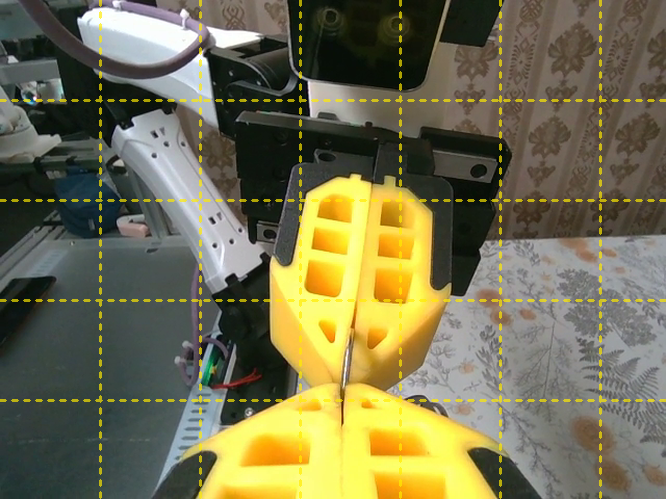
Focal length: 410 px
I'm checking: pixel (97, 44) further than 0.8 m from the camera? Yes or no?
no
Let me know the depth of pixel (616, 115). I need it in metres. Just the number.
0.650
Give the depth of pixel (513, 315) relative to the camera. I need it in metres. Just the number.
0.568
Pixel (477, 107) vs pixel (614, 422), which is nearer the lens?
pixel (614, 422)
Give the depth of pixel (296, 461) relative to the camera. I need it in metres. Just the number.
0.074
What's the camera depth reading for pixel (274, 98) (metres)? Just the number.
0.229
